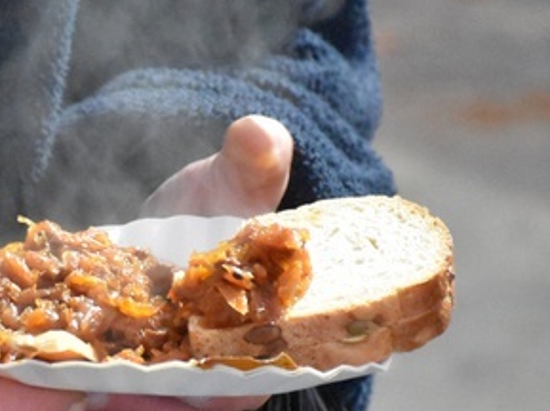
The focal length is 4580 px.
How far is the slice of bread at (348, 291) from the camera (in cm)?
164.9
